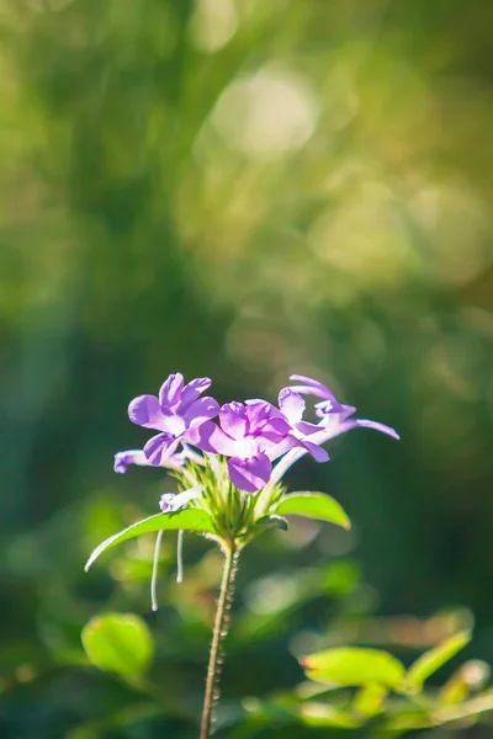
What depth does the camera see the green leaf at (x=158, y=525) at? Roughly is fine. roughly 392 millimetres
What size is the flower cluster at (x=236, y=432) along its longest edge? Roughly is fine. roughly 88 millimetres
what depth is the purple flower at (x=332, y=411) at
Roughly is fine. roughly 402 millimetres
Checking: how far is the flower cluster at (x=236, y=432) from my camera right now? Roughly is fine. roughly 388 millimetres
